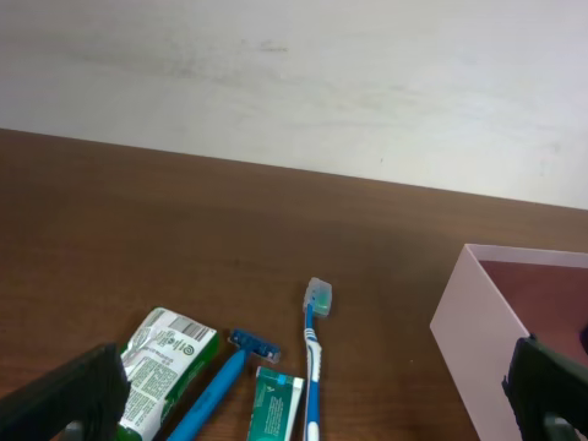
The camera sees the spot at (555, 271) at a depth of 31.9 centimeters.
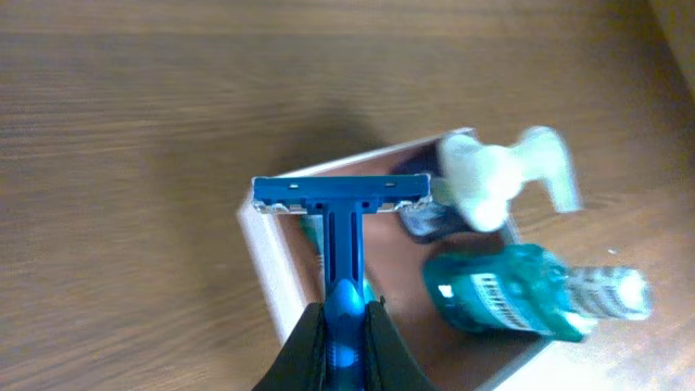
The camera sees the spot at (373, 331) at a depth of 7.5 centimeters.
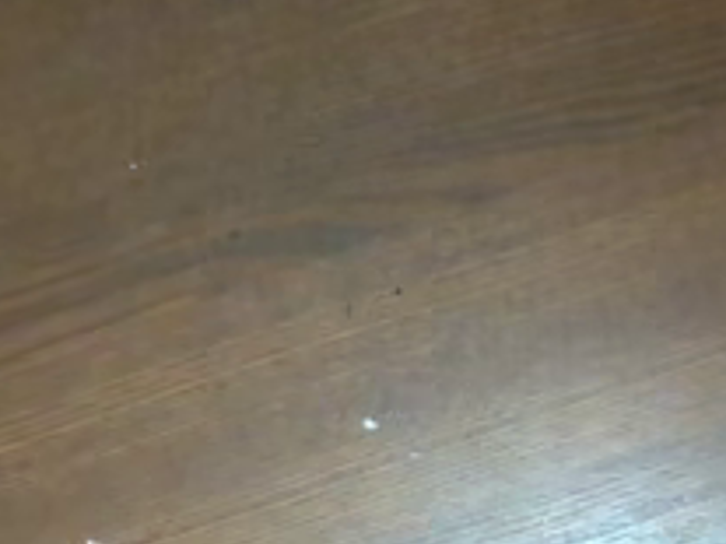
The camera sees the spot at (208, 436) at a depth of 37.6 centimeters.
